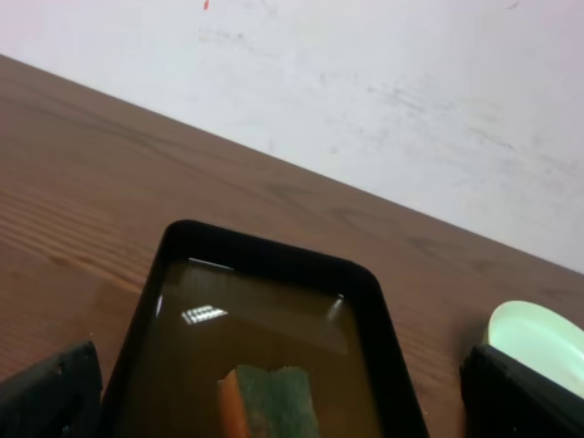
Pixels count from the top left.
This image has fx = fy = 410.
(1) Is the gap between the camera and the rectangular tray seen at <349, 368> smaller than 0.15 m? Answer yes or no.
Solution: no
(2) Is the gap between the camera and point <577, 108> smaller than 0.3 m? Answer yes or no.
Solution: no
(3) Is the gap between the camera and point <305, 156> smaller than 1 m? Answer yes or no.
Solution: yes
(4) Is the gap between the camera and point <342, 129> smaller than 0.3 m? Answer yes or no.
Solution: no
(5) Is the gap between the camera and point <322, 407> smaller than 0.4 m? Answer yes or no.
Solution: yes
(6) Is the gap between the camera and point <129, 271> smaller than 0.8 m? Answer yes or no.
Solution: yes
